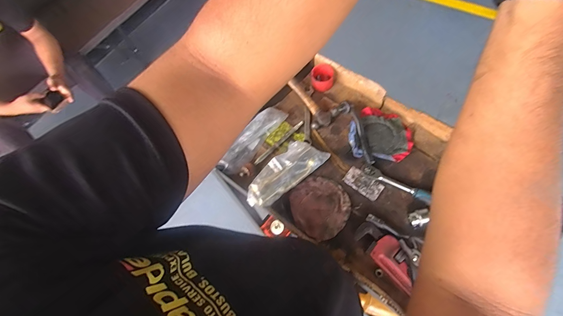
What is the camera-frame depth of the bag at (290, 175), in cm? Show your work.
Edge pixels: (247, 201), (315, 147)
True span parallel to the image plane ~ 21.5 cm
Span in the image = sqrt((315 - 247)**2 + (201 - 147)**2) = 87 px
Focal length ~ 290 px
Distance = focal length * true span / span in the image = 290 * 21.5 / 87 = 71.7 cm
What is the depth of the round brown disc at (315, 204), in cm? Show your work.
Edge pixels: (319, 176), (319, 242)
True span parallel to the image plane ~ 16.2 cm
Span in the image = 242 - 176 = 66 px
Distance = focal length * true span / span in the image = 290 * 16.2 / 66 = 71.2 cm
